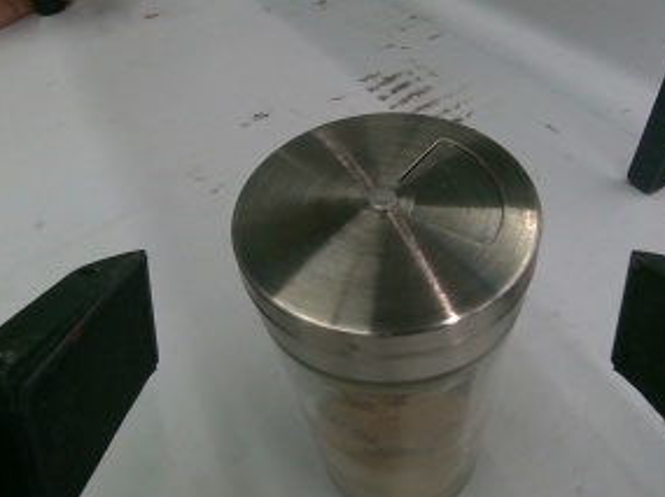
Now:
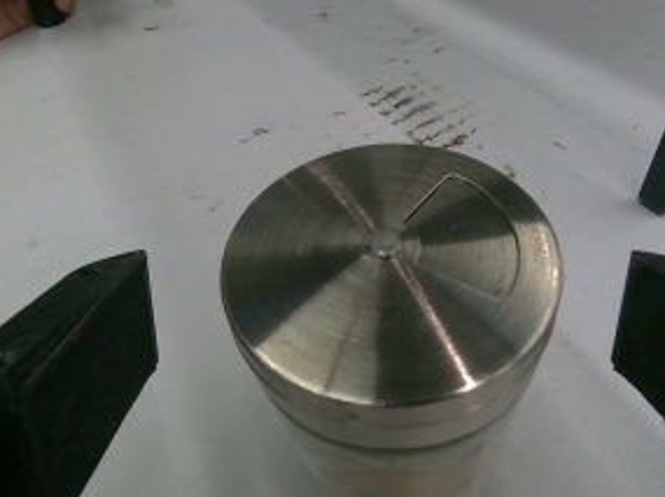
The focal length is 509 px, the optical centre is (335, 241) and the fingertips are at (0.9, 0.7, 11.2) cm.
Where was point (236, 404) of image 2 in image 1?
[239, 374]
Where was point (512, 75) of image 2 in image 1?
[506, 61]
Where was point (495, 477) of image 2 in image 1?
[485, 429]
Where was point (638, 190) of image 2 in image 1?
[626, 170]
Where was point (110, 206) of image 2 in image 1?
[115, 188]
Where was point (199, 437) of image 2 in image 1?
[206, 403]
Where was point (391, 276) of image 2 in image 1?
[387, 227]
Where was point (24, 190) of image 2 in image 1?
[30, 173]
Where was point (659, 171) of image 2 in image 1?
[646, 151]
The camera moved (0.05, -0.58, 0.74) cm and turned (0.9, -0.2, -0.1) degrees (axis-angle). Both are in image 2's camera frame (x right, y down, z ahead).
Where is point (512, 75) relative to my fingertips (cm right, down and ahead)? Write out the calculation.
Match in image 1: (506, 61)
Lens distortion: small
Without the rotation = (506, 61) rotated by (-0.9, 0.2, 0.1) degrees = (507, 70)
Disparity in x = 507 - 512 = -5 px, too small to triangulate
Depth ≈ 28.2 cm
Right of the camera = (x - centre x) · depth / focal length = (512 - 335) · 28.2 / 509 = 9.8 cm
Down from the camera = (y - centre y) · depth / focal length = (75 - 241) · 28.2 / 509 = -9.2 cm
Offset = (right, down, depth) - fingertips = (9.8, -9.2, 28.2) - (0.9, 0.7, 11.2) = (8.9, -9.9, 17.0) cm
Between the fingers? no
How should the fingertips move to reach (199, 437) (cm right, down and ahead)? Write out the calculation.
Match in image 1: (206, 403)
Lens distortion: small
Without the rotation = (206, 403) rotated by (-0.9, 0.2, 0.1) degrees = (207, 411)
Disparity in y = 411 - 437 = -26 px
Pixels from centre = 411 - 241 = 170 px
Depth = (focal length · move down - pixels from centre · move ahead) / disparity = (509 · (-0.58) - 170 · 0.74) / (-26) = (-295.22 - 125.8) / (-26) = -421.02 / (-26) = 16.2 cm
Right of the camera = (x - centre x) · depth / focal length = (199 - 335) · 16.2 / 509 = -4.3 cm
Down from the camera = (y - centre y) · depth / focal length = (437 - 241) · 16.2 / 509 = 6.2 cm
Offset = (right, down, depth) - fingertips = (-4.3, 6.2, 16.2) - (0.9, 0.7, 11.2) = (-5.2, 5.5, 5.0) cm
Between the fingers? no
